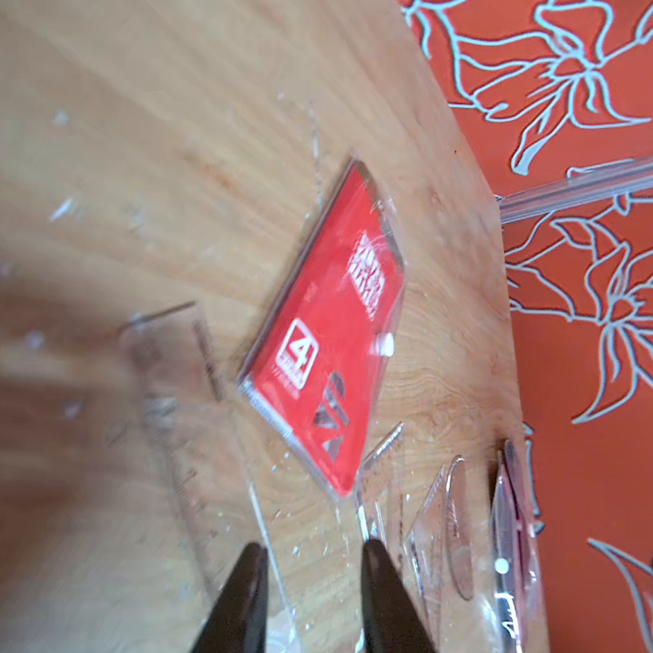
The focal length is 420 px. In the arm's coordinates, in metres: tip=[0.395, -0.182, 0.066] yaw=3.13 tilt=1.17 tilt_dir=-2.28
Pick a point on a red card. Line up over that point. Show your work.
Red card: pixel (311, 374)
Spot straight below the gripper: (174, 541)
Error right in the picture ≈ 0.055 m
Error up in the picture ≈ 0.054 m
Picture right, in the arm's axes = (cos(yaw), sin(yaw)) = (cos(3.13), sin(3.13)) = (-1.000, 0.012)
Picture up, in the arm's axes = (-sin(yaw), cos(yaw)) = (-0.012, -1.000)
Move = error right × picture right + error up × picture up = 0.055 × (-1.000, 0.012) + 0.054 × (-0.012, -1.000) = (-0.056, -0.053) m
Target = tip + move = (0.395, -0.182) + (-0.056, -0.053) = (0.339, -0.235) m
Length of the move = √((-0.056)² + (-0.053)²) = 0.077 m
Already lined up (within 0.02 m)? 0.077 ≥ 0.02, so no
